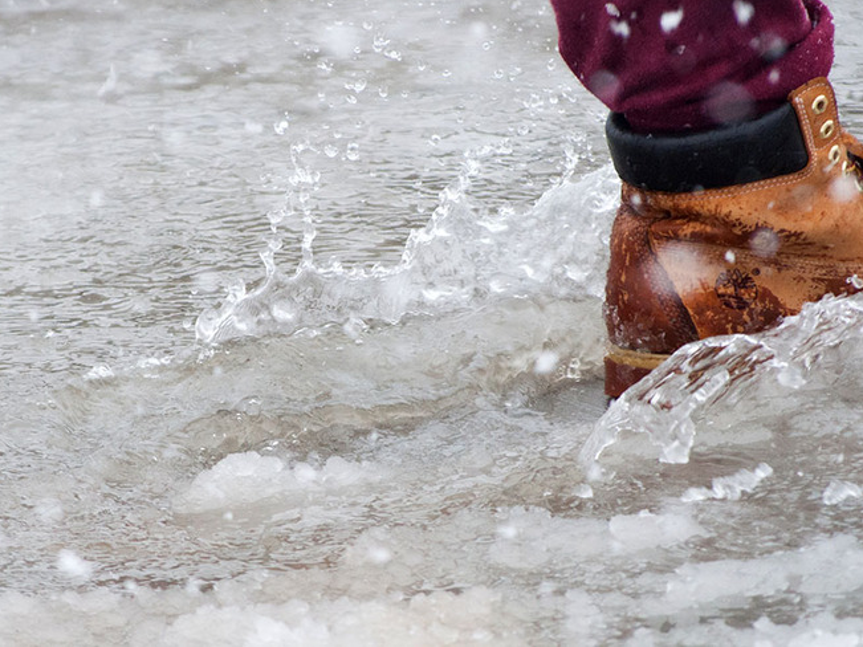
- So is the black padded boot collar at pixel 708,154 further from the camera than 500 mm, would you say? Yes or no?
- Yes
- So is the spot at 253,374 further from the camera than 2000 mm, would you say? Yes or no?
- No
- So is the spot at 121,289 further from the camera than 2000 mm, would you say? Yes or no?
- No
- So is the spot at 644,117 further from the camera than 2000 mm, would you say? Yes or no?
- No
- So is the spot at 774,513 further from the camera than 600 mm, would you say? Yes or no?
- Yes
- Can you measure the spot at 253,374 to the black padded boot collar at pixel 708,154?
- 344 mm
